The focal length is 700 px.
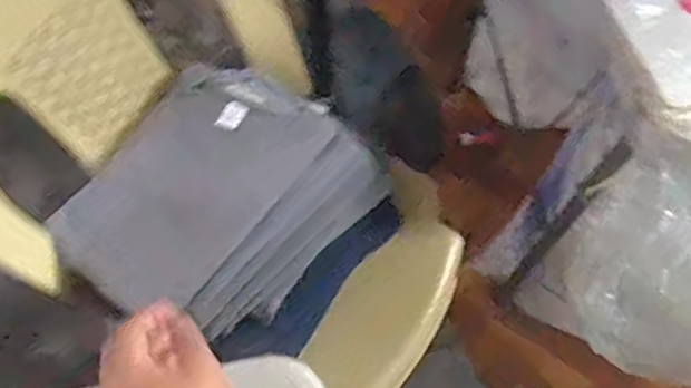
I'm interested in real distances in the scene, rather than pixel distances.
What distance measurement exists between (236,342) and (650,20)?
51.9 cm

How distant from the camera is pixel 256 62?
33.81 inches

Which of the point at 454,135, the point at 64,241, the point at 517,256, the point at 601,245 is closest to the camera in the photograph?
the point at 64,241

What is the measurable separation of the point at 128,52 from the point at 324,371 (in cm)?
49.4

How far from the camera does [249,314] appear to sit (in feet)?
2.442

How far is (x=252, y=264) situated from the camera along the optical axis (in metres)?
0.758

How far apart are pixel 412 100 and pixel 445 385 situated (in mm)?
640

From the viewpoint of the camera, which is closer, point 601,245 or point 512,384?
point 601,245

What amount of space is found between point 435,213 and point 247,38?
369mm

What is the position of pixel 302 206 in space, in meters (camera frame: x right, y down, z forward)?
(-0.048, 0.014, 0.782)

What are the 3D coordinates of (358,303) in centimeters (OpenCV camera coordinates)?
(1.8, 15.7, 99.9)

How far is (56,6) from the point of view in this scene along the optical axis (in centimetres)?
72.6

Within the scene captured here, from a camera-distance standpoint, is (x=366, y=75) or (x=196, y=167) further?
(x=366, y=75)

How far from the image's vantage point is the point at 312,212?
2.573 feet

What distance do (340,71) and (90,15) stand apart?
835mm

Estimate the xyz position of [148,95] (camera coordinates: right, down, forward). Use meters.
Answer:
(-0.237, -0.119, 0.842)

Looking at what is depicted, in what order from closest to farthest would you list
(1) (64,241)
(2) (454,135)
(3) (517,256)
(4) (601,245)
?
(1) (64,241) → (4) (601,245) → (3) (517,256) → (2) (454,135)

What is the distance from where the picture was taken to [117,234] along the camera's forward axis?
2.339 ft

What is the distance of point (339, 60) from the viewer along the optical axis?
1.553m

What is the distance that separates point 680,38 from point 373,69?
95.3 cm

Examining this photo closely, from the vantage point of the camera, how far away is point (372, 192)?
2.633ft

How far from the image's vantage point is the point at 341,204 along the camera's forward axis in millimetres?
792

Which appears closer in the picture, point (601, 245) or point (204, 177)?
point (204, 177)
